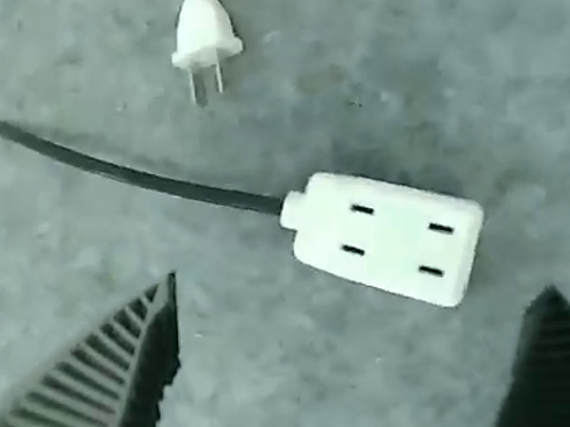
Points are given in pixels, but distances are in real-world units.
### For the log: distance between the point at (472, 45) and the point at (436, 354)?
From the point at (472, 45) to the point at (436, 354) it is 0.083 m.

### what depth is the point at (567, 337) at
The point at (567, 337) sits 0.104 m from the camera.

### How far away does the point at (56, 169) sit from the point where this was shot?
The point at (56, 169) appears at a camera distance of 0.194 m.

